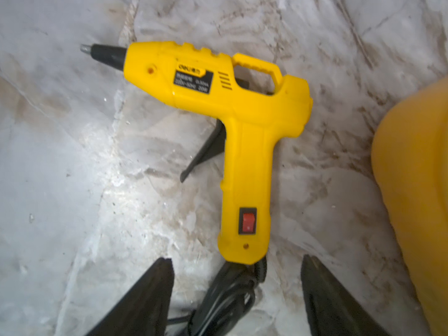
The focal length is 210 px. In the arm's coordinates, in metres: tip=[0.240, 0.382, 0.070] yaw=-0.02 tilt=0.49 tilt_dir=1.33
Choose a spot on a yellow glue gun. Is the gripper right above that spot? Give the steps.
Yellow glue gun: at (187, 76)
Where the gripper would land: (234, 243)
Offset right in the image ≈ -0.027 m
Offset up in the image ≈ 0.086 m
Image right, in the arm's axes = (cos(yaw), sin(yaw)) = (cos(-0.02), sin(-0.02)) = (1.000, -0.020)
Image up, in the arm's axes = (-sin(yaw), cos(yaw)) = (0.020, 1.000)
Move = offset right · image right + offset up · image up = -0.027 · (1.000, -0.020) + 0.086 · (0.020, 1.000) = (-0.025, 0.087) m
Target = tip + move = (0.240, 0.382) + (-0.025, 0.087) = (0.215, 0.469) m
Distance to move = √((-0.025)² + 0.087²) = 0.091 m
Lined up (within 0.02 m)? 0.091 ≥ 0.02, so no
